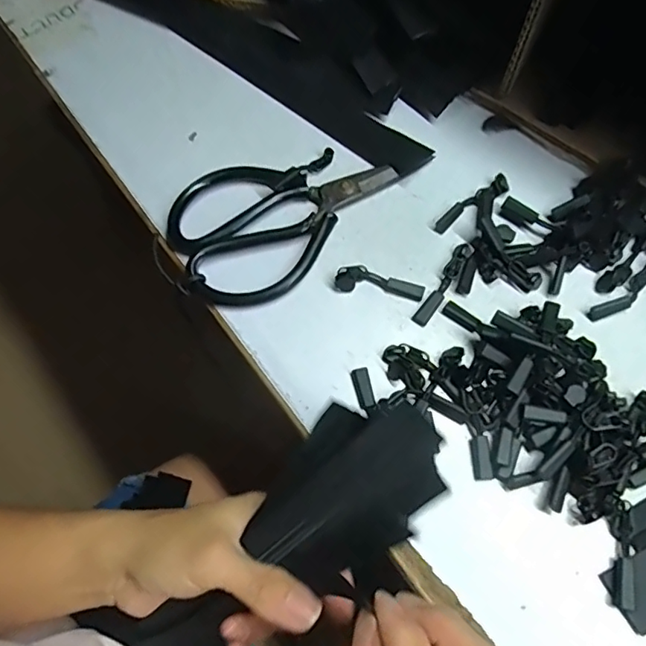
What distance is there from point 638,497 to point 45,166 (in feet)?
4.549

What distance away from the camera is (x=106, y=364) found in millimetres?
1846

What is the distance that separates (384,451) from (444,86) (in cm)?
26.4

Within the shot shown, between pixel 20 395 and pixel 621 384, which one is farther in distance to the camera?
pixel 20 395

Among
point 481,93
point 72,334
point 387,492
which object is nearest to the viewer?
point 387,492

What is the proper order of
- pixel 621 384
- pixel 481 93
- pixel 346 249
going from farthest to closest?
pixel 481 93 > pixel 346 249 > pixel 621 384

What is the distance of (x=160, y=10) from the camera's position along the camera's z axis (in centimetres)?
45.2

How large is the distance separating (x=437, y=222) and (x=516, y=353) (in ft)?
0.336

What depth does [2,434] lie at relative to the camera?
5.983 feet

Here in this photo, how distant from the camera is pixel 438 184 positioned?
0.371 m

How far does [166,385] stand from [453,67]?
1774mm

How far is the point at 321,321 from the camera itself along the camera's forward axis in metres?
0.337

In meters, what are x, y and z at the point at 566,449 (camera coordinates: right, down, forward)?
(0.128, 0.067, 0.285)

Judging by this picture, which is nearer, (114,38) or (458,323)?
(458,323)

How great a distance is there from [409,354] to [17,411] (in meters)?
1.864

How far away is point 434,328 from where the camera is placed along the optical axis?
0.333 m

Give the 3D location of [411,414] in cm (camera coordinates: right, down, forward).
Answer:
(4.0, 4.1, 24.5)

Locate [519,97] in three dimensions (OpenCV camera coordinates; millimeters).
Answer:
(140, -161, 386)

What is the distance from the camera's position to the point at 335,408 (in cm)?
25.4

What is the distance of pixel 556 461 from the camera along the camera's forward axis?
0.929ft

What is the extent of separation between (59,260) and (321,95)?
1.351 m

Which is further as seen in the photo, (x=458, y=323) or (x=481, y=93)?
(x=481, y=93)

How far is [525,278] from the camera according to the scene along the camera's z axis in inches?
13.21
